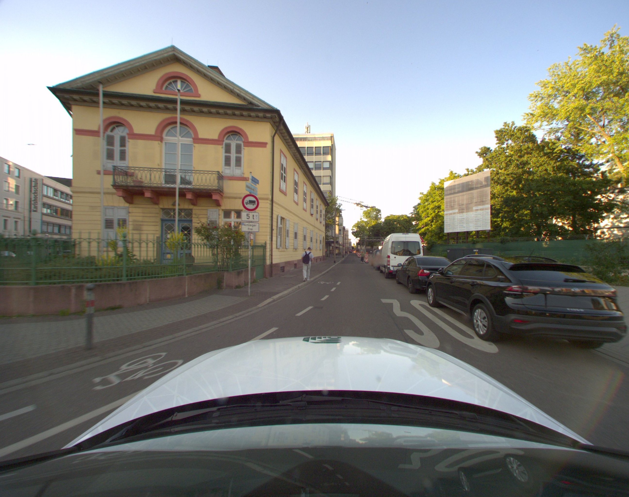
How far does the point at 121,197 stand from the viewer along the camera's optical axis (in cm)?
1179

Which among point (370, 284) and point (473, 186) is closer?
point (370, 284)

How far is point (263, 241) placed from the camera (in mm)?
12841

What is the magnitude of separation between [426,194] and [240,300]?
49.9 metres

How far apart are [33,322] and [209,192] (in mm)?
8331

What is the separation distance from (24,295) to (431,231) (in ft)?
169

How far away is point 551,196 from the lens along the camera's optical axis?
82.2ft

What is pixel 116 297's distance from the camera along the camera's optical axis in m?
5.80

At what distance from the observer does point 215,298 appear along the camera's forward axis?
7.10 metres

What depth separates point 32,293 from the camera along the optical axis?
204 inches

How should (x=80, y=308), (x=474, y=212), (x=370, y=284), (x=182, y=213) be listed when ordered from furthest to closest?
(x=474, y=212) > (x=182, y=213) > (x=370, y=284) > (x=80, y=308)

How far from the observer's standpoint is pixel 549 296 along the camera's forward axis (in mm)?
3496

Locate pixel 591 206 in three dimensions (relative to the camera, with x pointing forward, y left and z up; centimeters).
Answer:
(2527, -2926, 431)

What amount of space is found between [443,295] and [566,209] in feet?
89.6

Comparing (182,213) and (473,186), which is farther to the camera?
(473,186)

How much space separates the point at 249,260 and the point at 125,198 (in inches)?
273

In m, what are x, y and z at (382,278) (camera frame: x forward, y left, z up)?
(13.11, -3.56, -1.74)

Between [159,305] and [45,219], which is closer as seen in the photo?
[159,305]

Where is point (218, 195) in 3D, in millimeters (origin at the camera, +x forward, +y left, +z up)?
(12061, 5133, 2603)

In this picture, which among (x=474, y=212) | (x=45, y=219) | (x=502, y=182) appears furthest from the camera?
(x=45, y=219)

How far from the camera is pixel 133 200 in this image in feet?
39.1

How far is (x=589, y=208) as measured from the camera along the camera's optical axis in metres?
28.8

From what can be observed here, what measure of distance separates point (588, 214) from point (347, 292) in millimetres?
31815
